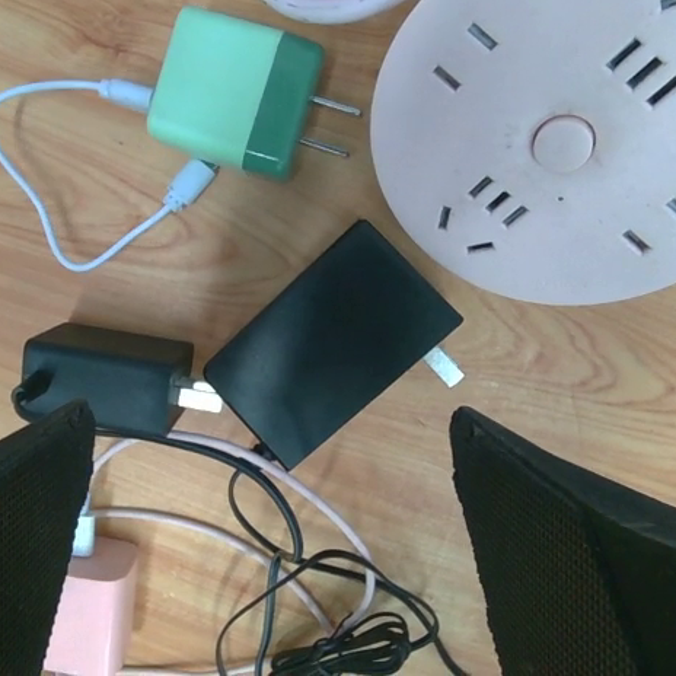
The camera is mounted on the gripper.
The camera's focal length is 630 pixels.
If you rotated the image a half turn, which side of the green charger would the round pink socket be on, left or right? Answer: left
After a 90-degree clockwise rotation of the image, is the flat black adapter positioned above or below the round pink socket? Answer: above
Reading the image line by line, starting at the top like a page of text, which of the round pink socket or the flat black adapter comes earlier? Answer: the round pink socket
